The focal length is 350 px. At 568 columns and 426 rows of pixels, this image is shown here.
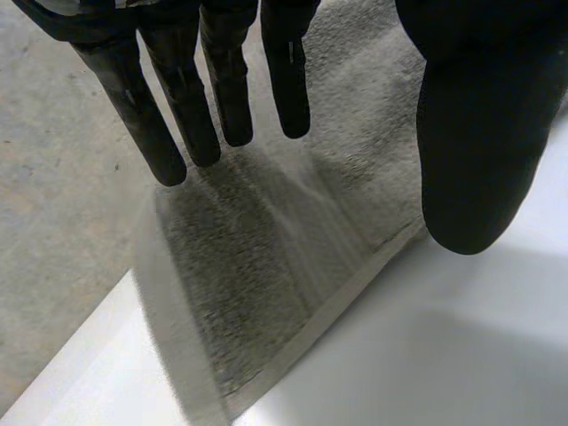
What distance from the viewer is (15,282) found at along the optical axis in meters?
0.40

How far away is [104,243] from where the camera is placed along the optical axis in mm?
452

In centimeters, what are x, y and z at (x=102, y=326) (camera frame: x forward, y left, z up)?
(35.9, 18.9, -11.5)

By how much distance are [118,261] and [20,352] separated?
0.15 m

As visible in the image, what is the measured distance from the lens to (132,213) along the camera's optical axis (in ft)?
1.54

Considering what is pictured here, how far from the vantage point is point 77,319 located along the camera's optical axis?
438 millimetres

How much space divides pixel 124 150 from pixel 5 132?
0.415ft

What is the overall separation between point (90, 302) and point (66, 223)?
10.6 cm

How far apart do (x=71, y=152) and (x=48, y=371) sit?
26.0 centimetres

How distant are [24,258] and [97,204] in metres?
0.10

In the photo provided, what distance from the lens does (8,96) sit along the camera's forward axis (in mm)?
400

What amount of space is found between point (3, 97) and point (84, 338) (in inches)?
11.45

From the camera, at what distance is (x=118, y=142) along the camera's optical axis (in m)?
0.46

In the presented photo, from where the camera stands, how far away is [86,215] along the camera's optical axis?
44.2 cm

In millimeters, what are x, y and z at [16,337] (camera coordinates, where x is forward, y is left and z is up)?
(405, 315, -143)

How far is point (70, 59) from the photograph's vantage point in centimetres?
43.0

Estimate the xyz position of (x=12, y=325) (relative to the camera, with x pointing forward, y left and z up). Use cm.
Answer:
(40.4, 31.8, -12.8)

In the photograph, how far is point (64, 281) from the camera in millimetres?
430
